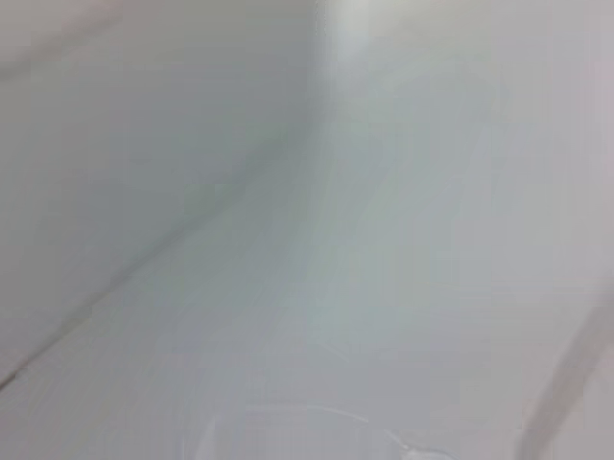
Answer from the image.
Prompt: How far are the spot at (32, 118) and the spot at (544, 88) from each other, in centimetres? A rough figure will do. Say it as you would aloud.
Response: fifty-two centimetres

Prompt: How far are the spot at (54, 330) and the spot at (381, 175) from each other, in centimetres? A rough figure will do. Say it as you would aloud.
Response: thirty-three centimetres

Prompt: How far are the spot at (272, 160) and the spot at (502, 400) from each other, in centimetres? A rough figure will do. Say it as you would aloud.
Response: thirty centimetres

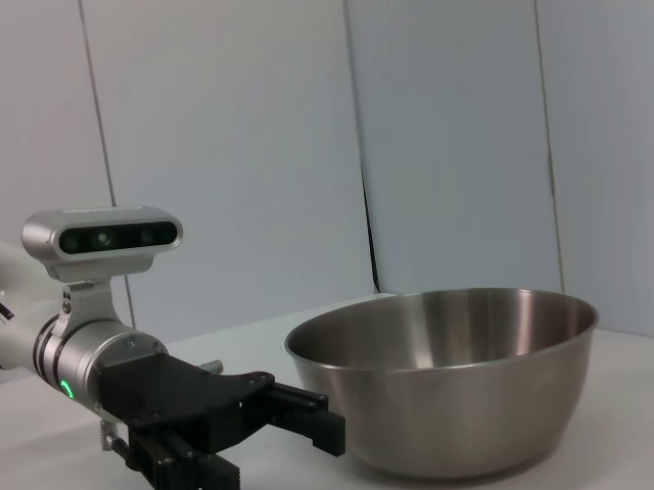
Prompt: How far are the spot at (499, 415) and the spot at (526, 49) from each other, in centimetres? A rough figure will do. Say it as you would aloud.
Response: forty-five centimetres

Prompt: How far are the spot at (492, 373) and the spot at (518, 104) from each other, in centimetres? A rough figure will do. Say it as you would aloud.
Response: forty-three centimetres

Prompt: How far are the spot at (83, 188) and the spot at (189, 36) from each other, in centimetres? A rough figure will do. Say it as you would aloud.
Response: twenty-five centimetres

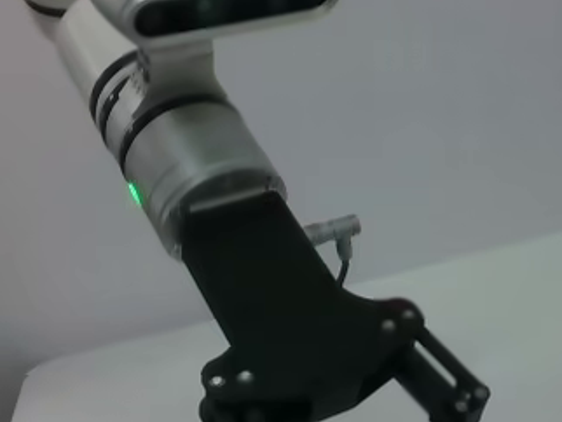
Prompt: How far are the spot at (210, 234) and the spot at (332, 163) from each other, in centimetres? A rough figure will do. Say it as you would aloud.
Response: forty-six centimetres

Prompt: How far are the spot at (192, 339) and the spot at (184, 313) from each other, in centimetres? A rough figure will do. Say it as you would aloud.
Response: three centimetres

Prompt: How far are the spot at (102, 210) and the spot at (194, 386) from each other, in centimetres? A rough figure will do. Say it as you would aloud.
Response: seventeen centimetres

